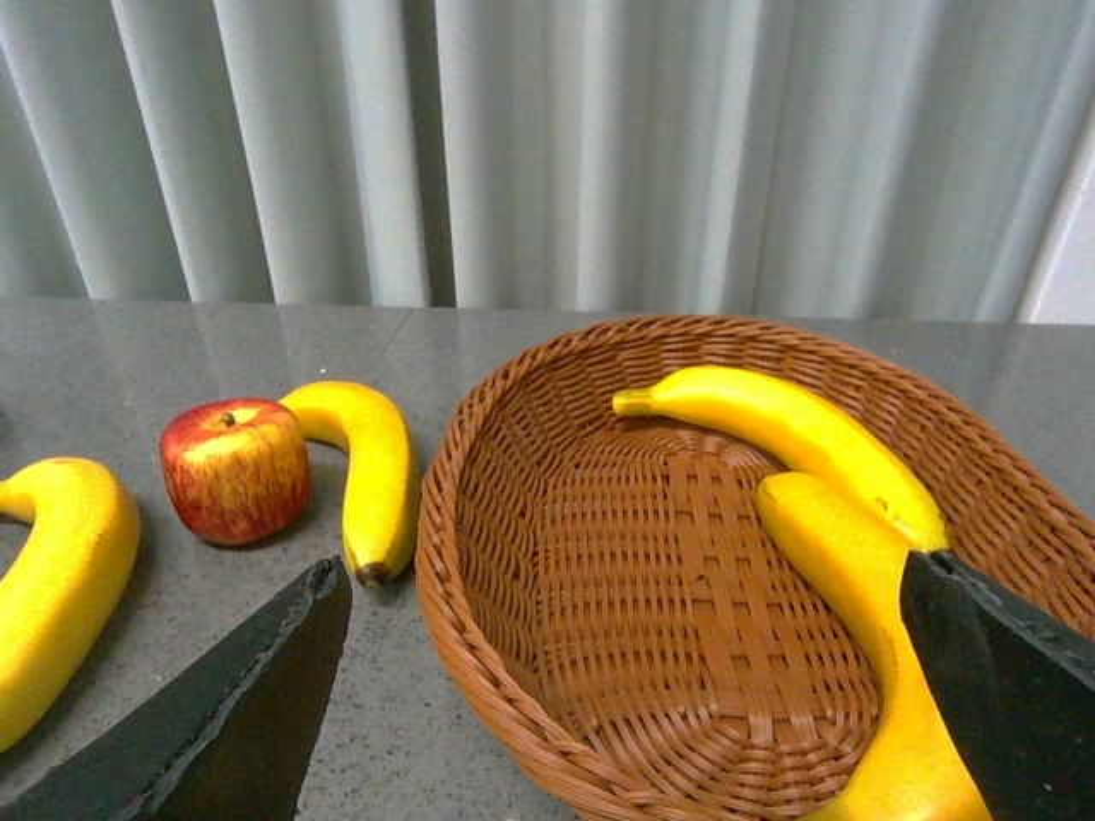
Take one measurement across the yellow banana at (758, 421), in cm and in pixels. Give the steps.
Real size ≈ 15.8 cm
Endpoints: (662, 379), (931, 498)
Size in the image = √((931 − 662)² + (498 − 379)²) = 294 px
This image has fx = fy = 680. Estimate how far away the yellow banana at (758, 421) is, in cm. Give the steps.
Distance = focal length × real size / size in the image = 680 × 15.8 / 294 = 36.5 cm
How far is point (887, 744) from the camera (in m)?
0.202
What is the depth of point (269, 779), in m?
0.078
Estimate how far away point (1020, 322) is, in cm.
61.9
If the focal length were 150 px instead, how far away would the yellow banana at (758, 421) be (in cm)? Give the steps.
Distance = focal length × real size / size in the image = 150 × 15.8 / 294 = 8.1 cm
